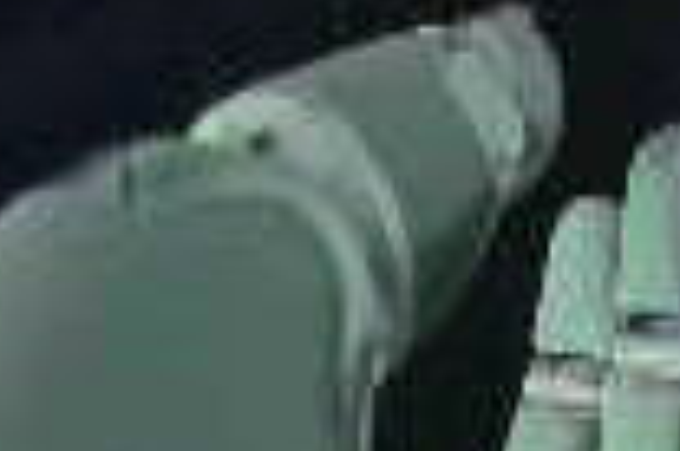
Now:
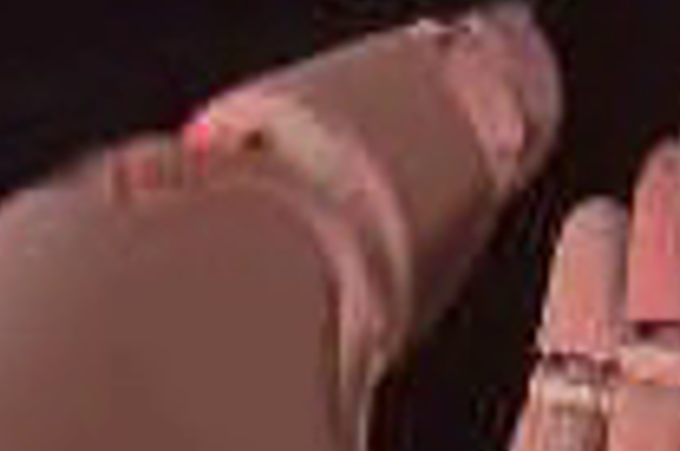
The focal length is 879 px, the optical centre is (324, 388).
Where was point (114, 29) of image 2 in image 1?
[79, 1]
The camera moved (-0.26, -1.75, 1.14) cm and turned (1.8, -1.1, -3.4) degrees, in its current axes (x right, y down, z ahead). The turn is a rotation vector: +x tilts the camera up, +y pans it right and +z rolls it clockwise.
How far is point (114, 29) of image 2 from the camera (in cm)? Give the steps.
Same point in image 1: (79, 1)
Lens distortion: too large to triangulate
Depth by eye: about 123.8 cm
